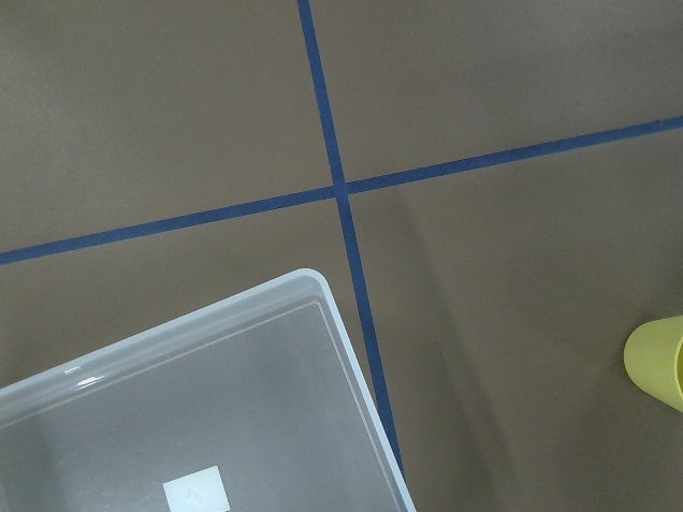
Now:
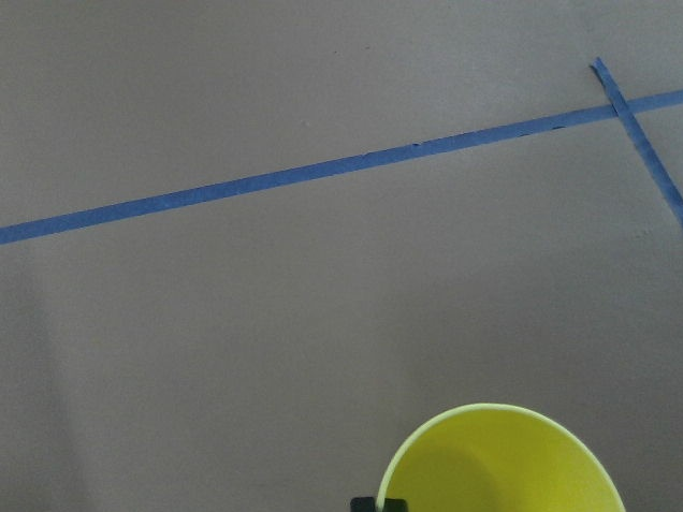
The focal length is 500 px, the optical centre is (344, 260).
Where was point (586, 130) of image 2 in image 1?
out of view
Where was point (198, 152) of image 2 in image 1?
[527, 116]
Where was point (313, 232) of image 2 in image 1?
[618, 176]
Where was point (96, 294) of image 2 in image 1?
[473, 224]
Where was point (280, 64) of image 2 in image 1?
[584, 33]
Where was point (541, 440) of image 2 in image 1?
out of view
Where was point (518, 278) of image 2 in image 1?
out of view
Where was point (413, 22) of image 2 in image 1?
out of view
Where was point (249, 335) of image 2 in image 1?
[578, 250]
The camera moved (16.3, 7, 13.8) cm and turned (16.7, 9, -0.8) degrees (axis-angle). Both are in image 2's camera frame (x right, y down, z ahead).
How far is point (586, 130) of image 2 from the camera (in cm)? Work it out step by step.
In image 1: out of view, so can't triangulate
Estimated depth ≈ 30.6 cm
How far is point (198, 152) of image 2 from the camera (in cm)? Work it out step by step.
In image 1: (527, 116)
Lens distortion: small
Without the rotation = (527, 116) rotated by (-16.7, -9, 0.8) degrees = (437, 270)
Shift in x = 437 - 198 = 239 px
Pixels from centre = 437 - 344 = 93 px
Depth = (focal length · move right - pixels from centre · move ahead) / shift = (500 · 16.3 - 93 · 13.8) / 239 = (8150 - 1283.4) / 239 = 6866.6 / 239 = 28.7 cm
